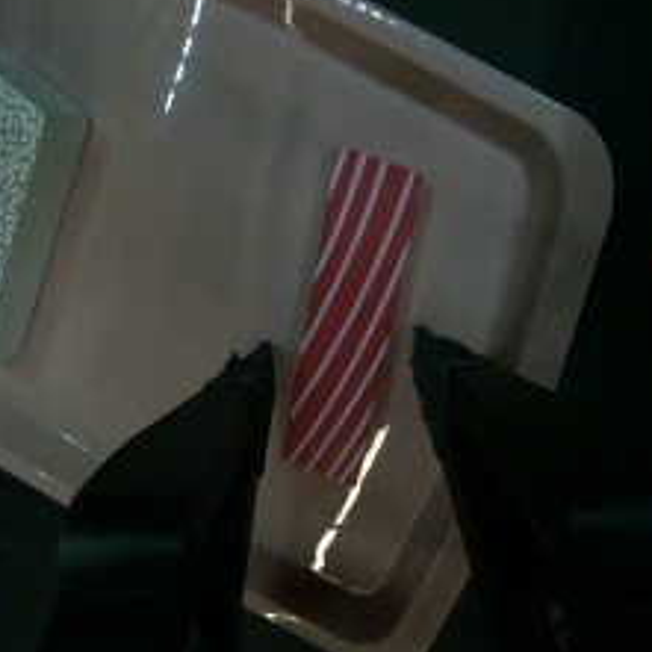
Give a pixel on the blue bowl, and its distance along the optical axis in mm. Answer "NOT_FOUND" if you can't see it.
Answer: NOT_FOUND
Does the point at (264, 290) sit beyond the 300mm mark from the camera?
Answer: nope
